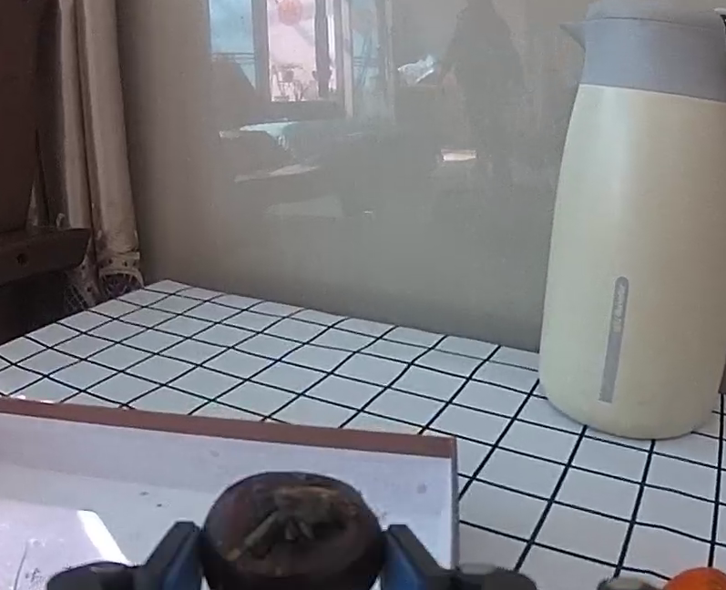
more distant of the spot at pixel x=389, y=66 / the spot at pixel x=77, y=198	spot at pixel x=77, y=198
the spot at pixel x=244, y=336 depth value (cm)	57
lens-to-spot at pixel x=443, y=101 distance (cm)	56
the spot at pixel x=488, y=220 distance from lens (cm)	57
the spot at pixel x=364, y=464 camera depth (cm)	33
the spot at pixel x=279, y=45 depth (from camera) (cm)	62
